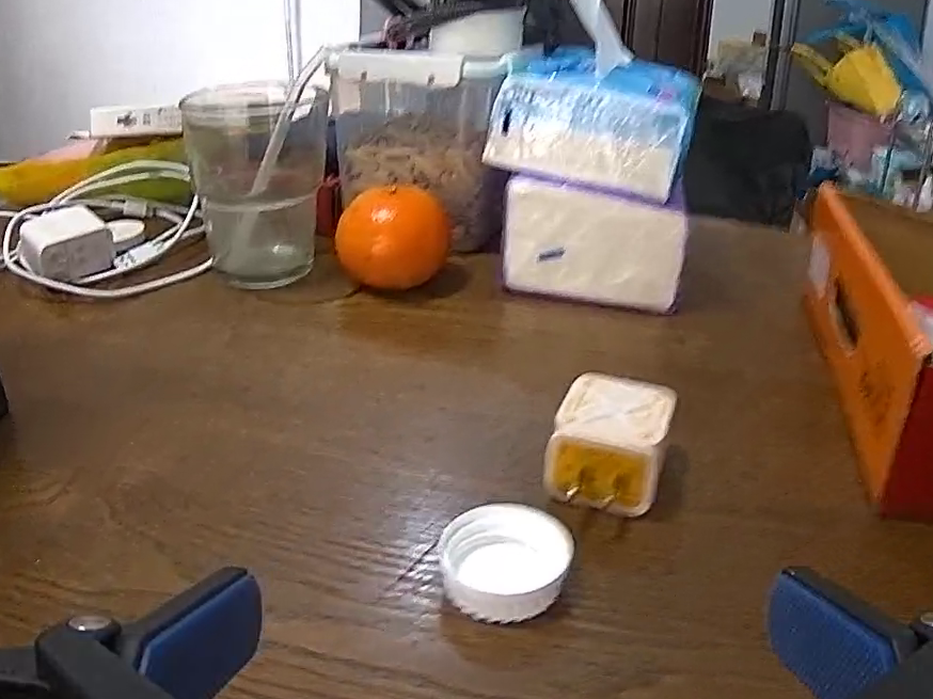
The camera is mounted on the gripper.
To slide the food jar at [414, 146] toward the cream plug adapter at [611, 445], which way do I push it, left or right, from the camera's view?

Right

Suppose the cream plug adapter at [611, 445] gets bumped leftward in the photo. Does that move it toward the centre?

Yes

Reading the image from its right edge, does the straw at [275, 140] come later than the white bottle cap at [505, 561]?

Yes

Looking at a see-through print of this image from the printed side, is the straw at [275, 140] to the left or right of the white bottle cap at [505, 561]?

Left

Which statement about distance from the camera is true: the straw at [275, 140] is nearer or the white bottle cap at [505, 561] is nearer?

The white bottle cap is nearer

